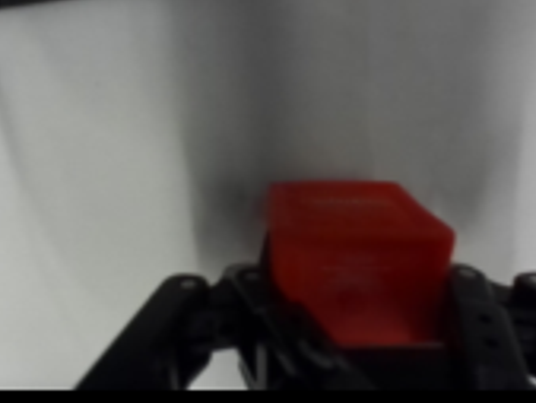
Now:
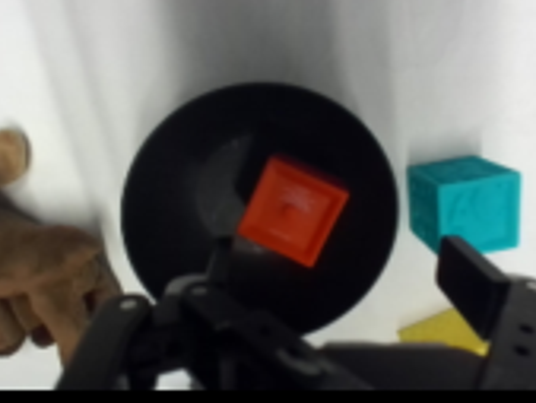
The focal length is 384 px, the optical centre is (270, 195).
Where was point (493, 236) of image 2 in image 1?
out of view
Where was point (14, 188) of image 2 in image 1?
out of view
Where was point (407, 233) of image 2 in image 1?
out of view
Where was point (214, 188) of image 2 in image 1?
out of view
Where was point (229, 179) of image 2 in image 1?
out of view
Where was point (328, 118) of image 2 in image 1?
out of view
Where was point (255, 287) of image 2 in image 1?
out of view
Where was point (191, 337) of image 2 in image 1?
on the gripper
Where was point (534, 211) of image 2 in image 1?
out of view
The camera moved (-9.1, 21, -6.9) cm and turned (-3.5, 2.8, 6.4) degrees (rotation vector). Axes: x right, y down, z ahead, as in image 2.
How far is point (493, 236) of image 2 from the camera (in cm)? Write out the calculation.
In image 1: out of view, so can't triangulate
Depth by eye ≈ 26.5 cm
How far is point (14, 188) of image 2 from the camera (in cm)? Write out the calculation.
In image 1: out of view, so can't triangulate
Depth by eye ≈ 28.5 cm
